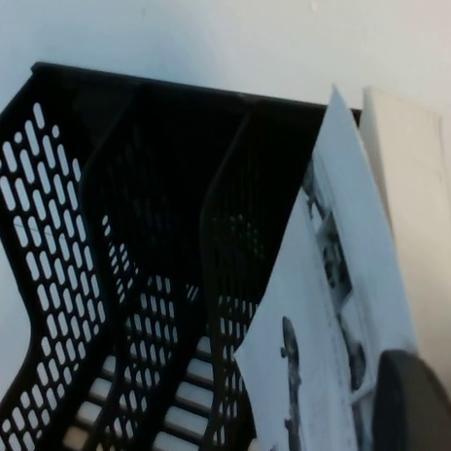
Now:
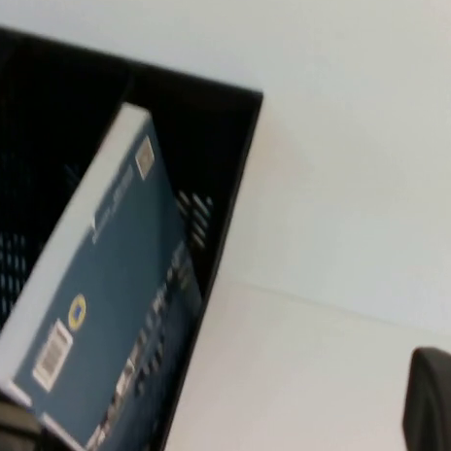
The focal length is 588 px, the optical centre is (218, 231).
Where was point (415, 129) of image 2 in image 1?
out of view
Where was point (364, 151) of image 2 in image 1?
out of view
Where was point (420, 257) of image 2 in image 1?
out of view
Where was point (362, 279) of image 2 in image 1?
out of view
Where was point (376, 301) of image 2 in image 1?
out of view
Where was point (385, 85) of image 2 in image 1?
out of view
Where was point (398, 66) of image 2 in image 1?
out of view
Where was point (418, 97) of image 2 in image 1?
out of view
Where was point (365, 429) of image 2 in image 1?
out of view
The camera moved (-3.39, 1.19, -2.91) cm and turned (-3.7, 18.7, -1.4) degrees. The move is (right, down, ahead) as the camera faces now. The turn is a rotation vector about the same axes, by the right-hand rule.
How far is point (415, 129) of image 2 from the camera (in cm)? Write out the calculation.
Match in image 1: out of view, so can't triangulate
Estimated depth ≈ 40.4 cm
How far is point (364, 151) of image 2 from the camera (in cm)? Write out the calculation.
Match in image 1: out of view, so can't triangulate
Estimated depth ≈ 43.1 cm
